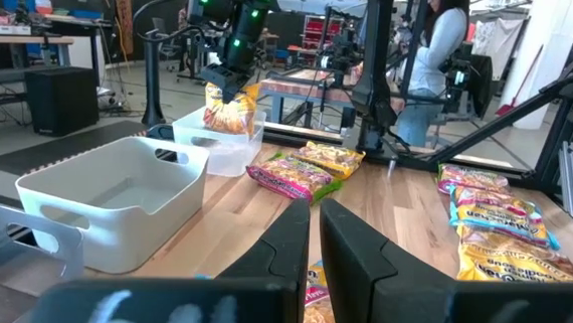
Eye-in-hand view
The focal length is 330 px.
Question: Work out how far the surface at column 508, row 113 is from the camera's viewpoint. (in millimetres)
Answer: 654 mm from the camera.

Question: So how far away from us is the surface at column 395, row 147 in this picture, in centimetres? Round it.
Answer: Maybe 75 cm.

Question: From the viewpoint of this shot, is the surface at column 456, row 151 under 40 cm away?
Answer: No

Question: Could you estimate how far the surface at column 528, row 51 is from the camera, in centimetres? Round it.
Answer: Looks like 466 cm.

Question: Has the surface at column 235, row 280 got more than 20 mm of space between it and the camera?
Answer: Yes

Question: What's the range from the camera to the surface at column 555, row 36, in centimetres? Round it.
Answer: Looks like 439 cm.

